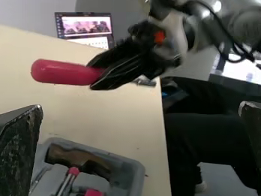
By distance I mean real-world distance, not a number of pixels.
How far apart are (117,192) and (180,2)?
0.744ft

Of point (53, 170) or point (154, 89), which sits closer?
point (53, 170)

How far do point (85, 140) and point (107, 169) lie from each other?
0.073 m

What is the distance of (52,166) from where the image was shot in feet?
1.007

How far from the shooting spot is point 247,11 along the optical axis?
0.376 meters

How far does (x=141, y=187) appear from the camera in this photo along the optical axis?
298 millimetres

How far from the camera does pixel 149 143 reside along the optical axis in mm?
400

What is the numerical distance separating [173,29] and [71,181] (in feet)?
0.678

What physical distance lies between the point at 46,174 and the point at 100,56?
0.150m

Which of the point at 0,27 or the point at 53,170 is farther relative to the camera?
the point at 0,27

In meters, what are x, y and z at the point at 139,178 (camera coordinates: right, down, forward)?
(0.010, 0.082, 0.308)

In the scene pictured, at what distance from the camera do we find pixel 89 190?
0.922 feet

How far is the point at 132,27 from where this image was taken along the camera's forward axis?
362mm

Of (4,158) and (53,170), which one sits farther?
(53,170)

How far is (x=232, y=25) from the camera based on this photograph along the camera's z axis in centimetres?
38.3

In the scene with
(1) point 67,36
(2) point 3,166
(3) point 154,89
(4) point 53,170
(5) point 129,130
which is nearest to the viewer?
(2) point 3,166

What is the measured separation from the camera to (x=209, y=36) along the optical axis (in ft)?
1.280

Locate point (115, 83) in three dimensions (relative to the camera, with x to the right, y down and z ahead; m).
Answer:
(-0.018, -0.018, 0.360)

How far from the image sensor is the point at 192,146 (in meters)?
0.950

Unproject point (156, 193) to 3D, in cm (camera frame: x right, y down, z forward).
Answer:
(2.7, 10.1, 31.9)

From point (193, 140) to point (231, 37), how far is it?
60.9 cm

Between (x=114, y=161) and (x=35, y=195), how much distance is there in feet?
0.315

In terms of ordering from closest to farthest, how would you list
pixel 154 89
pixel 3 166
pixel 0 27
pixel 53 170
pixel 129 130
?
1. pixel 3 166
2. pixel 53 170
3. pixel 129 130
4. pixel 154 89
5. pixel 0 27
